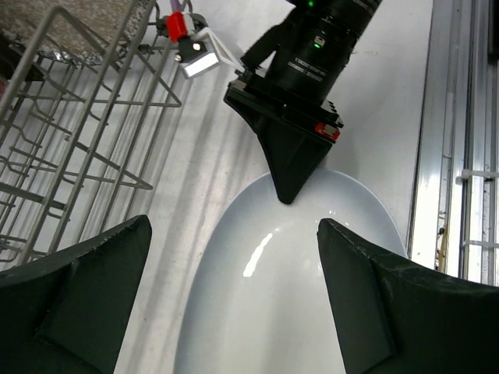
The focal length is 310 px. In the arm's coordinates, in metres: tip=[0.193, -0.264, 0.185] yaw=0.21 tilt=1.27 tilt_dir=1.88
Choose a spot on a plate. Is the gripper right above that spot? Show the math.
Plate: at (273, 312)
Going straight down, the gripper lands at: (291, 267)
Error right in the picture ≈ -0.019 m
Error up in the picture ≈ -0.043 m
Picture right, in the arm's axes = (cos(yaw), sin(yaw)) = (cos(0.21), sin(0.21)) = (0.978, 0.208)
Picture up, in the arm's axes = (-sin(yaw), cos(yaw)) = (-0.208, 0.978)
Move = error right * picture right + error up * picture up = -0.019 * (0.978, 0.208) + (-0.043) * (-0.208, 0.978) = (-0.010, -0.046) m
Goal = tip + move = (0.193, -0.264) + (-0.010, -0.046) = (0.183, -0.310) m
Distance to move = sqrt((-0.010)^2 + (-0.046)^2) = 0.047 m
Lined up (within 0.02 m)? 0.047 >= 0.02, so no
